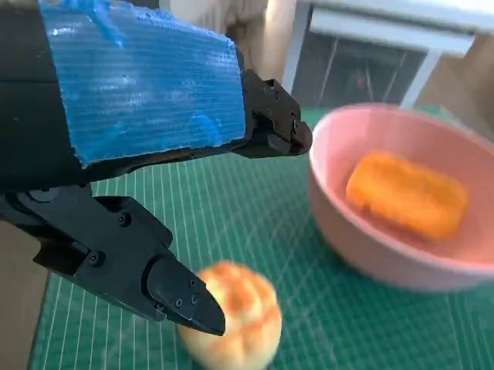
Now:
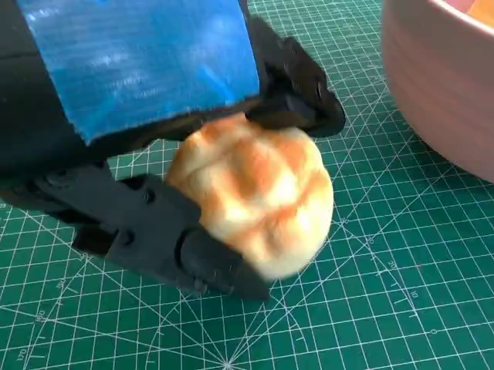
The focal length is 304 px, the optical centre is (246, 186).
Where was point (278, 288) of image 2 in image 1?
hidden
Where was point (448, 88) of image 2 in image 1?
[338, 231]
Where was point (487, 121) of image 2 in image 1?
[356, 249]
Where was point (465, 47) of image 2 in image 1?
[341, 218]
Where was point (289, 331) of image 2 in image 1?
out of view
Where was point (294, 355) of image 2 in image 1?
out of view
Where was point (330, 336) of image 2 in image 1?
out of view
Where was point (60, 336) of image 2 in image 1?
out of view
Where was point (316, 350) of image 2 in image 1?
out of view
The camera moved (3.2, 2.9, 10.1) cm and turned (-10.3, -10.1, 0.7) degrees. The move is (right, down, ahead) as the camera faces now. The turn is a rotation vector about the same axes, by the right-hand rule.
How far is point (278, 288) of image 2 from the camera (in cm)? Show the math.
Match in image 1: hidden, so can't triangulate
Estimated depth ≈ 14.0 cm
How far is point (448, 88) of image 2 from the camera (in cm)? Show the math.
Match in image 1: (338, 231)
Lens distortion: small
Corrected for the turn = (338, 231) rotated by (10.3, 10.1, -0.7) degrees = (399, 176)
Disparity in y = 176 - 88 = 88 px
Pixels from centre = 176 - 186 = -10 px
Depth = (focal length × move down - pixels from centre × move ahead) / disparity = (304 × 2.9 - (-10) × 10.1) / 88 = (881.6 - (-101)) / 88 = 982.6 / 88 = 11.2 cm
